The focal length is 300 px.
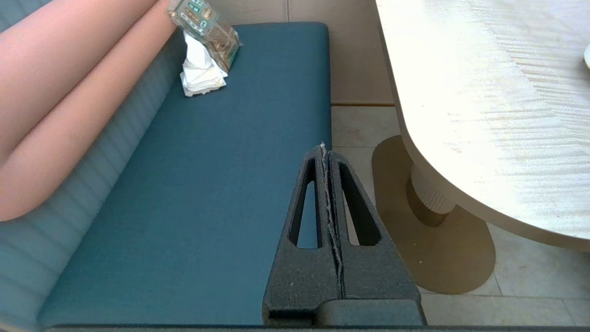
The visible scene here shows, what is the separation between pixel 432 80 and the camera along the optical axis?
1.419ft

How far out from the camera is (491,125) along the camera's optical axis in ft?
1.198

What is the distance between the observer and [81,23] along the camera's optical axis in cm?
62.6

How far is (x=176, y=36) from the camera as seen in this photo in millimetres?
1020

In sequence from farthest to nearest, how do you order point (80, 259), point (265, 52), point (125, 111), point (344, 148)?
1. point (344, 148)
2. point (265, 52)
3. point (125, 111)
4. point (80, 259)

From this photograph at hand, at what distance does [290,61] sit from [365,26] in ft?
1.593

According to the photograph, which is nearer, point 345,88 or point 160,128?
point 160,128

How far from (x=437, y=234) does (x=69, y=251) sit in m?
1.093

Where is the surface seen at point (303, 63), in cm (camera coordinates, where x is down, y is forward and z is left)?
(-37.3, 105.0, -2.5)

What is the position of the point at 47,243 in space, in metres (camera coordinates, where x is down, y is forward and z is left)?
(0.147, 0.593, 0.496)

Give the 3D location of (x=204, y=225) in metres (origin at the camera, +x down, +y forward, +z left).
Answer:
(0.118, 0.645, 0.196)

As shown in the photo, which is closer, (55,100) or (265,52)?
(55,100)

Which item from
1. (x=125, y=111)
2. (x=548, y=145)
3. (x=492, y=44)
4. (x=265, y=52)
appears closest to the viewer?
(x=548, y=145)

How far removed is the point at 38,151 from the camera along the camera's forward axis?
0.531 metres

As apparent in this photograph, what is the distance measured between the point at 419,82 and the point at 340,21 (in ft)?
3.402

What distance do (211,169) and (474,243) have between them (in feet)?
3.044

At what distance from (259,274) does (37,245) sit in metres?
0.436

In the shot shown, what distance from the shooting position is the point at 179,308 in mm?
537

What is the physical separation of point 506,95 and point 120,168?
2.739ft

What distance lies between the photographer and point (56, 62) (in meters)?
0.568

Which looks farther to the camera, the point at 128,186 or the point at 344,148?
the point at 344,148

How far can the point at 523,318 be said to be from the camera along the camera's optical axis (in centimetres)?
91.2

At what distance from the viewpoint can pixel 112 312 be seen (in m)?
0.547
